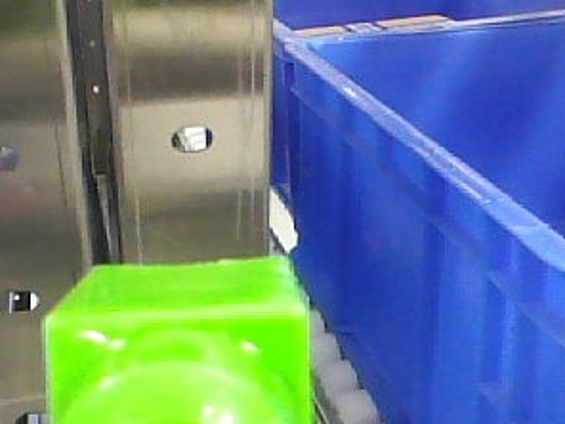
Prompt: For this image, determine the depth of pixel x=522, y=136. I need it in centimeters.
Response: Around 73.2 cm.

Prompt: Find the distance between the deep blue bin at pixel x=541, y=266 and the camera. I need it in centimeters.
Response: It's roughly 32.7 cm from the lens.

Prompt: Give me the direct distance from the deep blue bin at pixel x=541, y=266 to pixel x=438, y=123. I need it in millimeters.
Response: Estimated: 396 mm.

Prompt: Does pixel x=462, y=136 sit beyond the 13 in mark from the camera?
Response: yes

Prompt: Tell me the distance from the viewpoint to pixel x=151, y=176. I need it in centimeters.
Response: I'd estimate 28.1 cm.

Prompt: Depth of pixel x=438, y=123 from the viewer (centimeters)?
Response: That's 71.4 cm.

